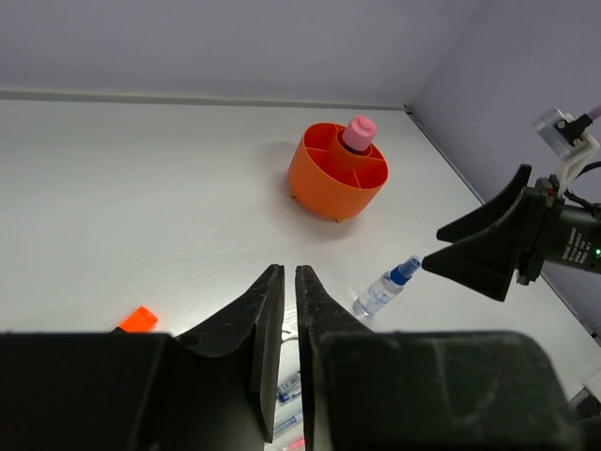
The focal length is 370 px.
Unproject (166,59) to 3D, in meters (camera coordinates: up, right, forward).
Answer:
(0.288, -0.230, 0.614)

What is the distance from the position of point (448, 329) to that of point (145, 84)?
0.645 m

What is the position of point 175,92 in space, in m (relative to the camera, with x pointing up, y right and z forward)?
(0.253, -0.234, 0.668)

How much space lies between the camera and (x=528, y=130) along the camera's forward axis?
0.777 meters

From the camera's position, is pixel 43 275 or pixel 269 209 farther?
pixel 269 209

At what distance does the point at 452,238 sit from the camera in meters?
0.423

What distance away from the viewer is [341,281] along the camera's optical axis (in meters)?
0.540

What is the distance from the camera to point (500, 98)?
2.673 ft

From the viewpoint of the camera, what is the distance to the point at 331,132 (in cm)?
60.9

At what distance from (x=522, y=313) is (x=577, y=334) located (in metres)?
0.129

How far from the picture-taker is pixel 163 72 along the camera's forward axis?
24.78 inches

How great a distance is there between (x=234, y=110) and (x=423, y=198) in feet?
1.353

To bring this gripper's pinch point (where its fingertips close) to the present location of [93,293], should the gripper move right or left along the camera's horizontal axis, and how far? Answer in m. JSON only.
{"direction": "left", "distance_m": 0.224}

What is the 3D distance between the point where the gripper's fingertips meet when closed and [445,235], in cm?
32.8

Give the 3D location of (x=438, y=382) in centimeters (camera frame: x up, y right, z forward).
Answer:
(-1.3, 1.1, 3.1)

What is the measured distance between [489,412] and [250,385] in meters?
0.057

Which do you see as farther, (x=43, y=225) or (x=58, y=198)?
(x=58, y=198)

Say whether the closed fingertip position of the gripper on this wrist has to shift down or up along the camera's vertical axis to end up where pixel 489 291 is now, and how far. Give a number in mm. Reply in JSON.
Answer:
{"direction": "down", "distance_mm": 39}

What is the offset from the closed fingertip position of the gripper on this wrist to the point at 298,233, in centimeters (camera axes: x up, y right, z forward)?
(1.2, -0.2, 41.5)

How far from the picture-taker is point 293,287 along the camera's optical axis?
503 mm

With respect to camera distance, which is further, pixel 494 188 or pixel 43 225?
pixel 494 188

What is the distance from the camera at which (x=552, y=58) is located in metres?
0.721

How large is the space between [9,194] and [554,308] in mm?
893

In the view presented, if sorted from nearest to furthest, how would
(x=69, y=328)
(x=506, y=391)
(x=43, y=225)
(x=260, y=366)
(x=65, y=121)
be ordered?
(x=506, y=391), (x=260, y=366), (x=69, y=328), (x=43, y=225), (x=65, y=121)

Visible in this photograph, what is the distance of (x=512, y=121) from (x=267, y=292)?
34.53 inches

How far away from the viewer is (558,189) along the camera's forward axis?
30.7 centimetres

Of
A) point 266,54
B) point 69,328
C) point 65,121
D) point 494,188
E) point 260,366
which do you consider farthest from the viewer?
point 494,188
